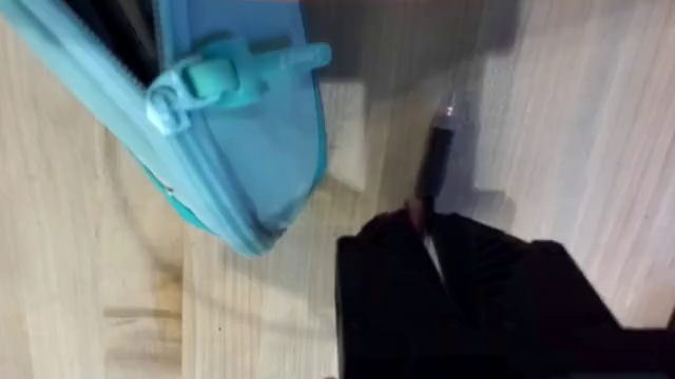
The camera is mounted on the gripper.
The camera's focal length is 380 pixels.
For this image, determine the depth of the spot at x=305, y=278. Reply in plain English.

Seen from the camera, the spot at x=305, y=278 lies at a depth of 8.7 inches.

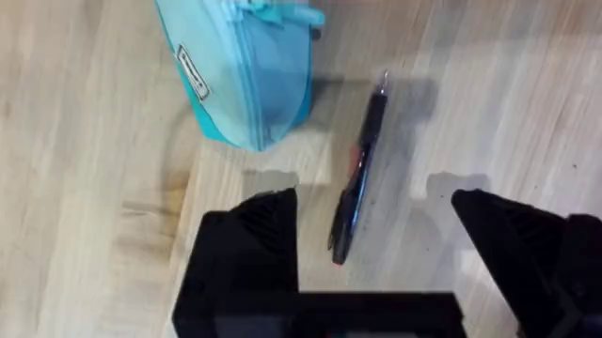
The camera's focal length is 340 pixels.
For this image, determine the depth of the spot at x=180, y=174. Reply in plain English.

Seen from the camera, the spot at x=180, y=174 lies at a depth of 10.2 inches.

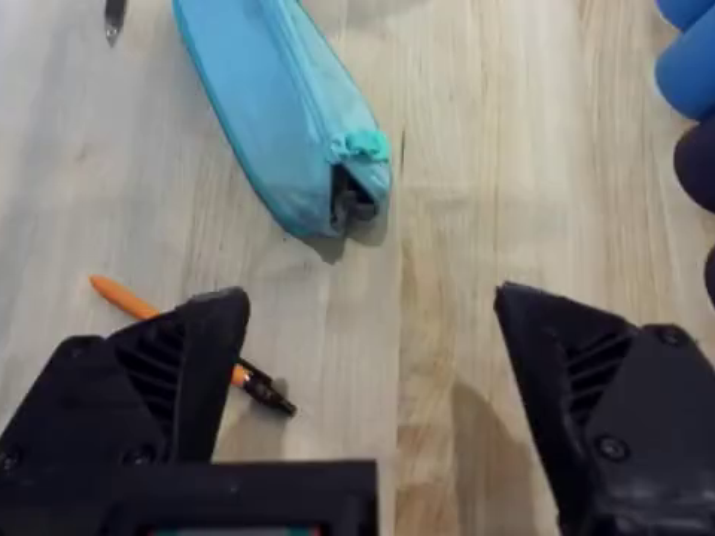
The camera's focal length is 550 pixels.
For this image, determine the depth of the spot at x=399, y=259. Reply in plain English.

Seen from the camera, the spot at x=399, y=259 lies at a depth of 13.8 inches.

